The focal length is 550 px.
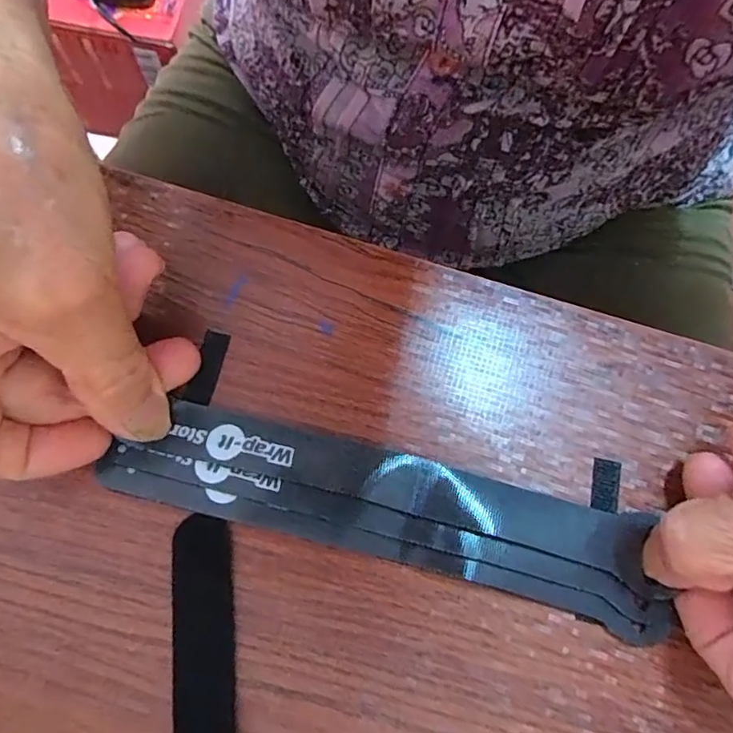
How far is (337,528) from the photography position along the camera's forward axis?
0.614ft

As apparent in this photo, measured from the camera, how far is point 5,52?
0.479 feet

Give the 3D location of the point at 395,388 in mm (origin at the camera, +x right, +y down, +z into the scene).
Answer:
(11, 8, 204)

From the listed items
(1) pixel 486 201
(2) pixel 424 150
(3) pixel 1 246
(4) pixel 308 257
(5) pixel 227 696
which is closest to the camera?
(3) pixel 1 246

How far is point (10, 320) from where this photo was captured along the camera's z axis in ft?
0.462

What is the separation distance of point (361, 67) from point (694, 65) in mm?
132

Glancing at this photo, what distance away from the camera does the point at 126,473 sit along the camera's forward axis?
18.8 cm

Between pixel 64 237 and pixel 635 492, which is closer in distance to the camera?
pixel 64 237

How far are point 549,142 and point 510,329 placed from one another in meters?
0.111

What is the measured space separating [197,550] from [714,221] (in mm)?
372

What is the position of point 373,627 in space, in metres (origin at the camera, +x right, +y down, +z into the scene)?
(0.002, 0.086, 0.180)

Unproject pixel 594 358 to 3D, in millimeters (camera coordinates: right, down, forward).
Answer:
(86, -3, 208)

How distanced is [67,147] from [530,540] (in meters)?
0.187

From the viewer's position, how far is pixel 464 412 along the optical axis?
0.203 m

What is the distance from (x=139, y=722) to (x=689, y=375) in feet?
0.727

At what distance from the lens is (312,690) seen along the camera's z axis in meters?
0.176

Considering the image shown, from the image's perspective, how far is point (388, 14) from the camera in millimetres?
207

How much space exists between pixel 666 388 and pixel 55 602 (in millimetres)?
225

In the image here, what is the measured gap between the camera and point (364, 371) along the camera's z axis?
0.671 ft

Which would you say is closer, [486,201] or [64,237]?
[64,237]

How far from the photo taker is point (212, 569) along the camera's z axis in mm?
182

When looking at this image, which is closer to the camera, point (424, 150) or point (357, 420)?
point (357, 420)

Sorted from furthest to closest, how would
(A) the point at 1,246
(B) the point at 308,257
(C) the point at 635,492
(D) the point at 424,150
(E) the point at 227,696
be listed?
(D) the point at 424,150 > (B) the point at 308,257 > (C) the point at 635,492 > (E) the point at 227,696 > (A) the point at 1,246
